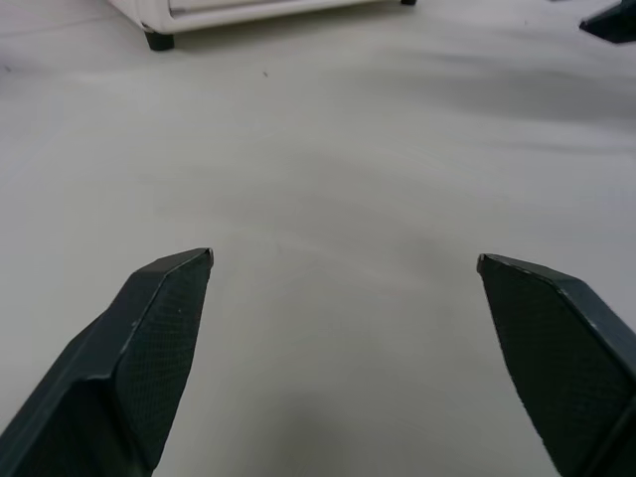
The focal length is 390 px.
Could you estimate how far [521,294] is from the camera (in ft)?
0.27

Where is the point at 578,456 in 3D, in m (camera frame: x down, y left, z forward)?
(0.036, -0.043, 0.064)

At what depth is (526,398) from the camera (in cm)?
7.8

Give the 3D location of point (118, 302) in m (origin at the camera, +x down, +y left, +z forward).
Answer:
(0.011, 0.034, 0.067)

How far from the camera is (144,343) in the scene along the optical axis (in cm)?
6.3

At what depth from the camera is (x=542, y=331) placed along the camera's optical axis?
0.07 metres

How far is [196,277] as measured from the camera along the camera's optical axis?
90 mm

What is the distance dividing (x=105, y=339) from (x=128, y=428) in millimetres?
14

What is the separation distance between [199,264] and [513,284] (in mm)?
71

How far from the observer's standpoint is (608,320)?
0.06 meters

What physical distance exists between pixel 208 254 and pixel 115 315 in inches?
1.45

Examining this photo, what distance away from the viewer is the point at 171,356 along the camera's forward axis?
7.2cm

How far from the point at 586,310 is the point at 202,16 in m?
0.32

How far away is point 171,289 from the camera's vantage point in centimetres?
7.4

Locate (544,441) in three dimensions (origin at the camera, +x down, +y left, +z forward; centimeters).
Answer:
(3.8, -4.2, 7.2)

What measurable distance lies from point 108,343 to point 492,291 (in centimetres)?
8.2

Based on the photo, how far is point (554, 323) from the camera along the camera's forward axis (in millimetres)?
70
